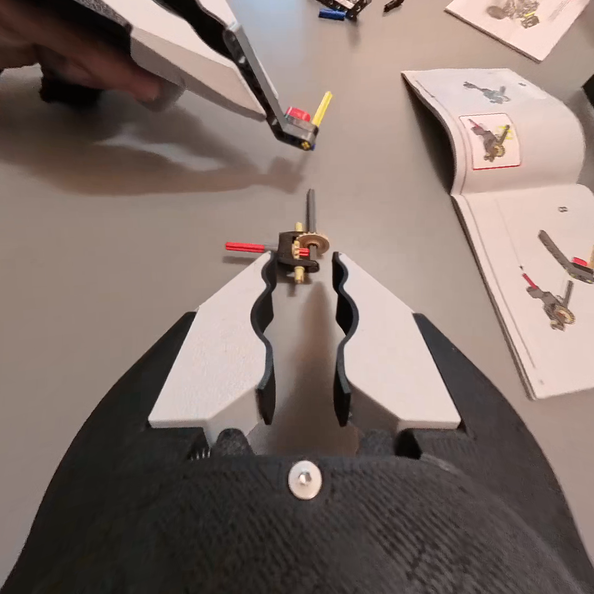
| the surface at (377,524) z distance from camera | 0.046 m |
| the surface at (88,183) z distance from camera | 0.184 m |
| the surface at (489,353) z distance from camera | 0.168 m |
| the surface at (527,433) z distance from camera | 0.061 m |
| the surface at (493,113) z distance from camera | 0.196 m |
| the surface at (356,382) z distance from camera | 0.072 m |
